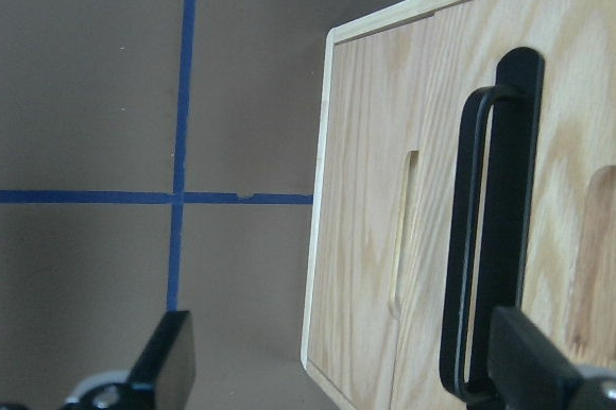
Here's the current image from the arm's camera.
> Does the handle at (514,97) appear on the right-hand side relative to the gripper? Return a boolean.
True
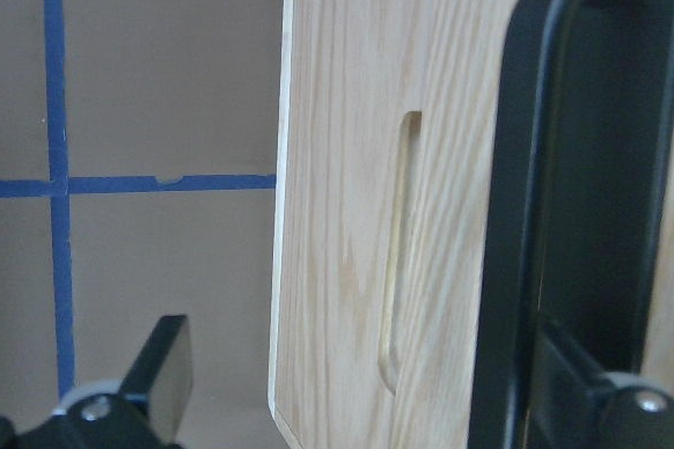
> Does the handle at (536,46) appear on the right-hand side relative to the gripper? Return a boolean.
True
